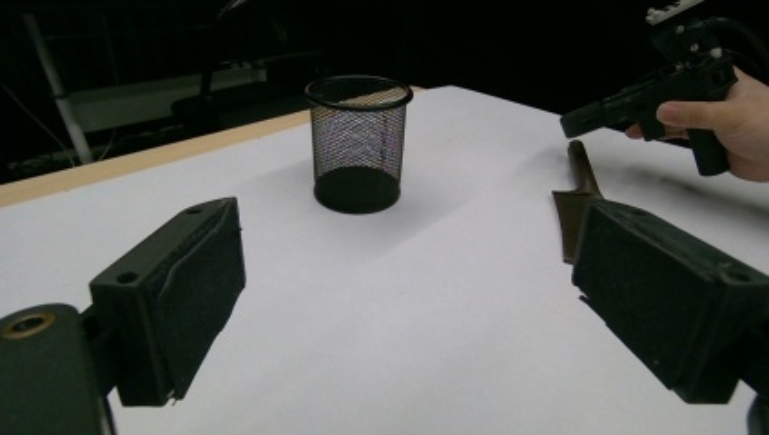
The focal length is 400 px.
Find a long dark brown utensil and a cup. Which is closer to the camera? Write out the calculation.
Long dark brown utensil: pixel (572, 200), depth ≈ 37.5 cm
Cup: pixel (374, 116), depth ≈ 30.4 cm
Comparison: 30.4 < 37.5
Closer to the camera: cup
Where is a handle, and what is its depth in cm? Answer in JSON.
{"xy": [586, 182], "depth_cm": 39.1}
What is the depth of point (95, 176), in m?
0.423
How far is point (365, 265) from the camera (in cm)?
29.6
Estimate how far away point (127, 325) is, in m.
0.064
